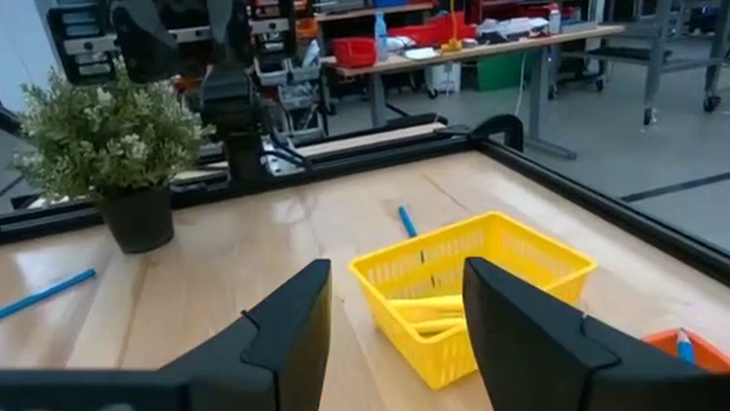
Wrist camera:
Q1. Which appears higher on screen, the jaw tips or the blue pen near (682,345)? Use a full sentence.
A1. The jaw tips are higher in the camera image.

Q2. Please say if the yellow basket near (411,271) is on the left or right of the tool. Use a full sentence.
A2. For alignment with the yellow basket near (411,271), the direction of travel is right.

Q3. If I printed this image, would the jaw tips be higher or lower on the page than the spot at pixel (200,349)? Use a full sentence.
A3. In the image, the jaw tips appear higher than the spot at pixel (200,349).

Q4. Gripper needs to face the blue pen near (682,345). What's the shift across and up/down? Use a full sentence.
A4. The gripper is lined up with the blue pen near (682,345) once it moves 170 millimeters to the right and 105 millimeters down.

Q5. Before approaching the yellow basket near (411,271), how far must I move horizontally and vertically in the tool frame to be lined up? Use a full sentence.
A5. To line the gripper up with the yellow basket near (411,271) in its own frame, it should move 38 millimeters to the right and 135 millimeters down.

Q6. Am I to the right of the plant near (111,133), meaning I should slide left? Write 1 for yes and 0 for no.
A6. 1

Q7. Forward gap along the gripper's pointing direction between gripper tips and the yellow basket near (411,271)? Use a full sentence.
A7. For the fingertips to be even with the yellow basket near (411,271), the arm must advance 238 millimeters.

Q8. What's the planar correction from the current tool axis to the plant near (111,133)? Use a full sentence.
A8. The in-plane displacement from the gripper axis to the plant near (111,133) amounts to 255 millimeters to the left and 40 millimeters down.

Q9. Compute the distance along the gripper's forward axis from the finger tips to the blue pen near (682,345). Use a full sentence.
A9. Along the gripper's pointing direction, the blue pen near (682,345) lies ahead of the fingertips by 104 millimeters.

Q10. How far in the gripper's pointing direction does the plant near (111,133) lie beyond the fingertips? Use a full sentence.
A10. The forward distance from the fingertips along the gripper's axis to the plant near (111,133) is 346 millimeters.

